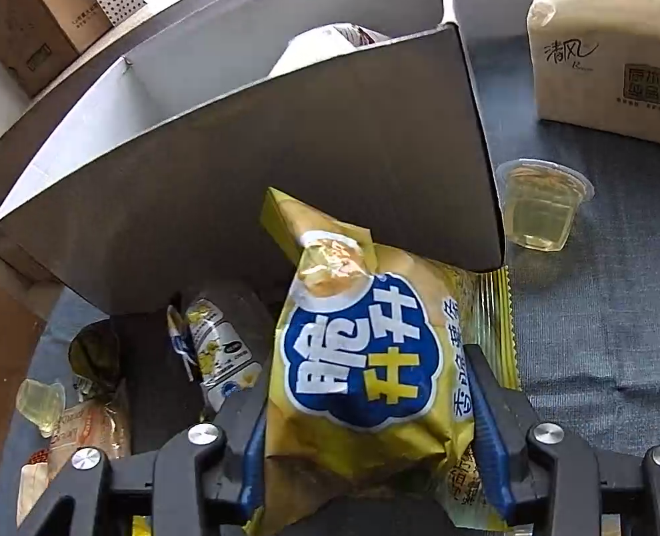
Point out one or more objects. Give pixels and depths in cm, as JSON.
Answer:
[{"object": "yellow chip bag", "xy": [367, 363], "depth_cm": 8.6}, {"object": "tissue pack", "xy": [646, 70], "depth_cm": 14.1}, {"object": "white box", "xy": [313, 163], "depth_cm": 13.9}]

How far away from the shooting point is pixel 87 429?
0.21m

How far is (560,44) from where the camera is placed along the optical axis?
0.16 m

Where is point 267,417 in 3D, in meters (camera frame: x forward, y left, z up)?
(0.087, 0.014, -0.033)

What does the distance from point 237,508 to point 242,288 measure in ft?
0.34

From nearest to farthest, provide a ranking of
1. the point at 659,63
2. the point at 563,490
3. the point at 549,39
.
the point at 563,490, the point at 659,63, the point at 549,39

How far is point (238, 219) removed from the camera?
17.0 cm

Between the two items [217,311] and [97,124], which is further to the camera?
[97,124]

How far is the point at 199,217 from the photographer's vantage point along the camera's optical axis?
0.17m

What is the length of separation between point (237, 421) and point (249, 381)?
0.174 feet

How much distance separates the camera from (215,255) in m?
0.20

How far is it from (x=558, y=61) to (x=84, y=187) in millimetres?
247

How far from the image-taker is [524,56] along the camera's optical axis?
0.870 feet

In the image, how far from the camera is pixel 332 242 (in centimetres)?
10.5

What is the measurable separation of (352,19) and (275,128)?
0.20 metres

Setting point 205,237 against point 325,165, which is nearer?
point 325,165

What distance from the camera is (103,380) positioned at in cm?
22.3

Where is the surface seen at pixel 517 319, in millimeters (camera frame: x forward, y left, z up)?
(163, -80, -23)
